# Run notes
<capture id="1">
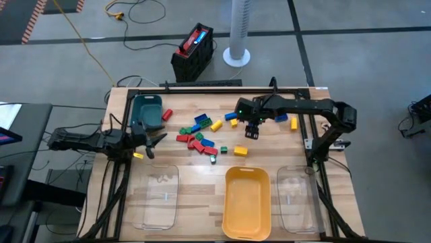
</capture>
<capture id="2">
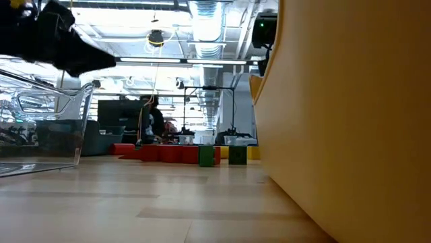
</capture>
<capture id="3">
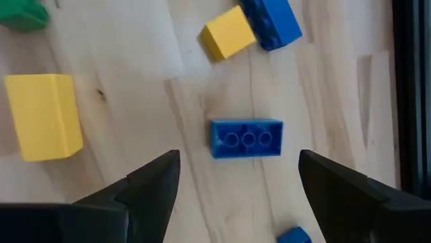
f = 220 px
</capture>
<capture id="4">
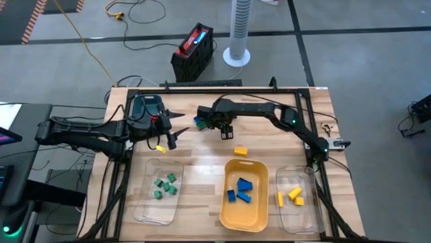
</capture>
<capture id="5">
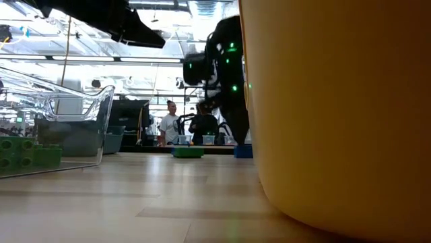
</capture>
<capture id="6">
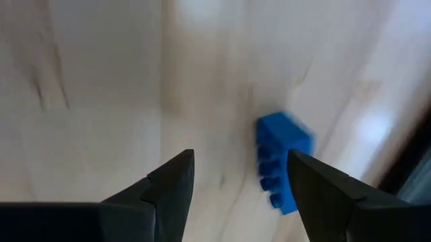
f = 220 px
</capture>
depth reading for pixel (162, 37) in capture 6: 10.2 cm.
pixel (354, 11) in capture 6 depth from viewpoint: 12.7 cm.
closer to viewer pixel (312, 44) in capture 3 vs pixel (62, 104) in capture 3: Pixel (62, 104) in capture 3.
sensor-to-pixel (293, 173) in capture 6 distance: 9.5 cm.
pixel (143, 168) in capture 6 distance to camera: 13.6 cm.
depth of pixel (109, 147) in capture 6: 12.1 cm.
